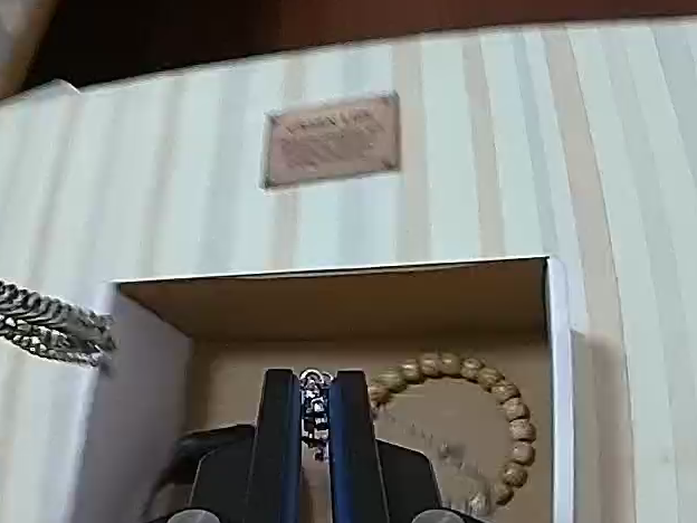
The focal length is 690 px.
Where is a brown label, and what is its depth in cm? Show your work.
Pixel: (345, 138)
Edges: (266, 150), (397, 131)
Size in pixels = sqrt((397 - 266)^2 + (150 - 131)^2) = 132 px
True size ≈ 7.1 cm
Depth = focal length * true size / size in pixels = 690 * 7.1 / 132 = 37.1 cm
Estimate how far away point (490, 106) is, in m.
0.334
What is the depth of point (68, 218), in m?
0.399
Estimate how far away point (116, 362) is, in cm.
26.8
